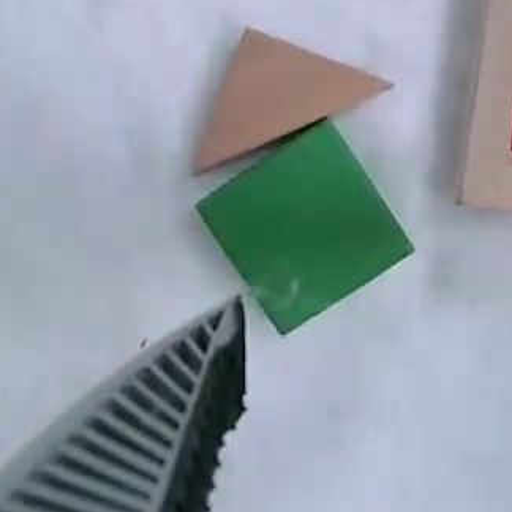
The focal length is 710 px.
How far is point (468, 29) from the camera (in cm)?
15.5
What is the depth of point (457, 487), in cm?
16.3
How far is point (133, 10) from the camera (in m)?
0.158
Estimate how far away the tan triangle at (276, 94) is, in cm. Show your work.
Actual size: about 2.3 cm
Edge pixels: (249, 29), (293, 132)
Apparent size = sqrt((293 - 249)^2 + (132 - 29)^2) = 112 px
Distance = focal length * actual size / apparent size = 710 * 2.3 / 112 = 14.6 cm
